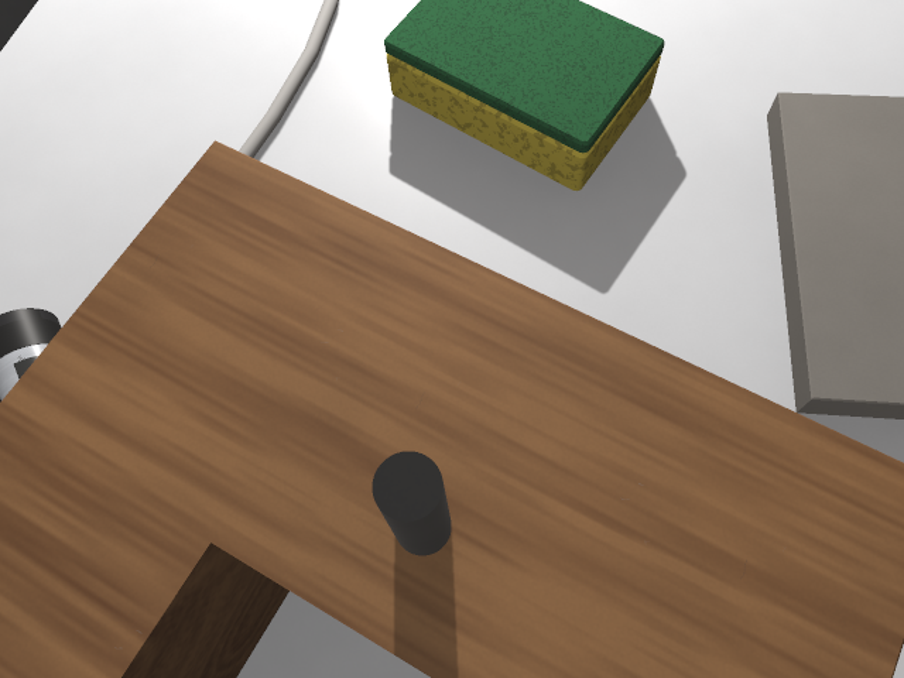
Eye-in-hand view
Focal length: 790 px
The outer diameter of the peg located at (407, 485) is 1.2 cm.
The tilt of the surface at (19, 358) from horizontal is 8 deg.
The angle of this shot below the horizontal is 66 deg.
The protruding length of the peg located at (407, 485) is 3.7 cm.
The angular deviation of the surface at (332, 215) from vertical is 90 deg.
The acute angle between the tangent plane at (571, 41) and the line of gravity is 90 deg.
